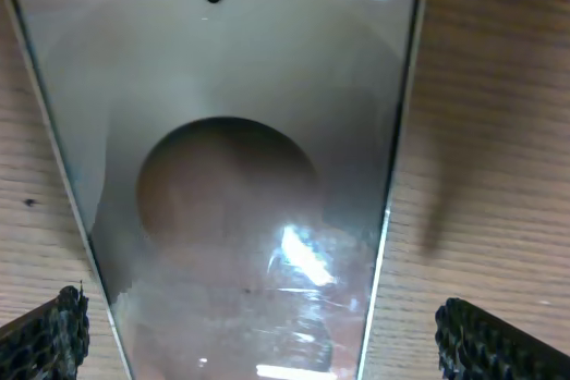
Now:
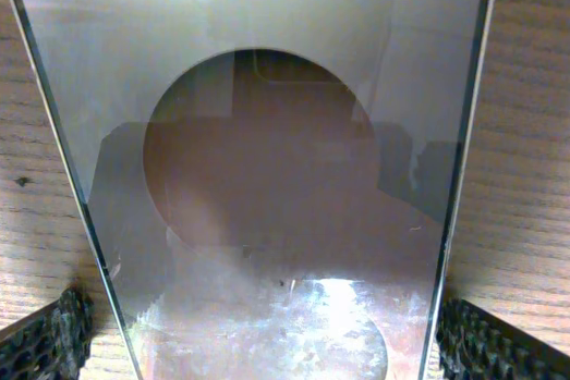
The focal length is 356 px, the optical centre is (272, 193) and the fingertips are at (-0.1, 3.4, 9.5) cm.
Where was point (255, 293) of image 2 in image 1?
[225, 298]
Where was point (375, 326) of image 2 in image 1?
[322, 324]
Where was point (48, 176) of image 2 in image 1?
[52, 199]
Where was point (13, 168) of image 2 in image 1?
[22, 191]
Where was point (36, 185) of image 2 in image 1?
[41, 206]
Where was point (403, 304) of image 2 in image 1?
[345, 308]
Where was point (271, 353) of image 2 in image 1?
[239, 345]
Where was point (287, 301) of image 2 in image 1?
[251, 304]
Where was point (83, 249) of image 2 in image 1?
[81, 258]
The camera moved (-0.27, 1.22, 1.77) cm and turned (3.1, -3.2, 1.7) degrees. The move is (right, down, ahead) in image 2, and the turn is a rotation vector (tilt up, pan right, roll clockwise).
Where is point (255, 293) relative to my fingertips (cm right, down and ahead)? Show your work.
Match in image 1: (225, 298)
Lens distortion: small
Corrected for the turn = (225, 298) rotated by (-3.1, 3.2, -1.7) degrees = (248, 320)
Shift in y = 320 - 293 = 27 px
Pixels from centre = 320 - 193 = 127 px
Depth = (focal length · move down - pixels from centre · move ahead) / shift = (356 · 1.22 - 127 · 1.77) / 27 = (434.32 - 224.79) / 27 = 209.53 / 27 = 7.8 cm
Right of the camera = (x - centre x) · depth / focal length = (255 - 272) · 7.8 / 356 = -0.4 cm
Down from the camera = (y - centre y) · depth / focal length = (293 - 193) · 7.8 / 356 = 2.2 cm
From the fingertips = (right, down, depth) - fingertips = (-0.4, 2.2, 7.8) - (-0.1, 3.4, 9.5) = (-0.3, -1.2, -1.7) cm
Between the fingers? no
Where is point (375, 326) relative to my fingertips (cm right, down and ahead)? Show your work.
Match in image 1: (322, 324)
Lens distortion: small
Corrected for the turn = (322, 324) rotated by (-3.1, 3.2, -1.7) degrees = (348, 346)
Shift in x = 348 - 375 = -27 px
Pixels from centre = 348 - 272 = 76 px
Depth = (focal length · move right - pixels from centre · move ahead) / shift = (356 · (-0.27) - 76 · 1.77) / (-27) = (-96.12 - 134.52) / (-27) = -230.64 / (-27) = 8.5 cm
Right of the camera = (x - centre x) · depth / focal length = (375 - 272) · 8.5 / 356 = 2.5 cm
Down from the camera = (y - centre y) · depth / focal length = (326 - 193) · 8.5 / 356 = 3.2 cm
From the fingertips = (right, down, depth) - fingertips = (2.5, 3.2, 8.5) - (-0.1, 3.4, 9.5) = (2.6, -0.2, -1.0) cm
Between the fingers? maybe
